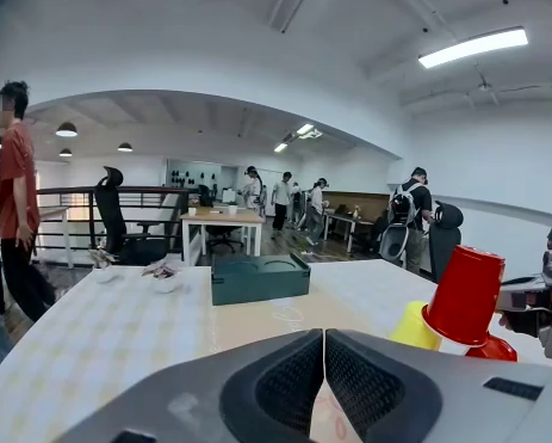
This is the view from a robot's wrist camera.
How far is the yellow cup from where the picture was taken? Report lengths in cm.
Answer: 12.4 cm.
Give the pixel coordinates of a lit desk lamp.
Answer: This photo doesn't show any lit desk lamp.
